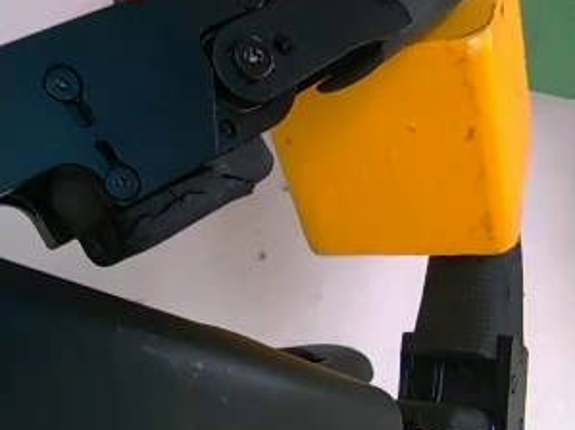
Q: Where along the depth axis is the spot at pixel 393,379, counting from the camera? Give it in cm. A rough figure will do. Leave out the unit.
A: 34
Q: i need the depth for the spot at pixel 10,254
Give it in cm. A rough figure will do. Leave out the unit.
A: 20
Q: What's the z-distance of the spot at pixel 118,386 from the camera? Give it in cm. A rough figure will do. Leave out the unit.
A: 6
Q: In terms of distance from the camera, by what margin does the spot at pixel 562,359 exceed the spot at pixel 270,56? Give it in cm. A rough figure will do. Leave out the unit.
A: 36
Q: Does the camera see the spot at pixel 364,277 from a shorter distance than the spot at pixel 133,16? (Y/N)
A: N
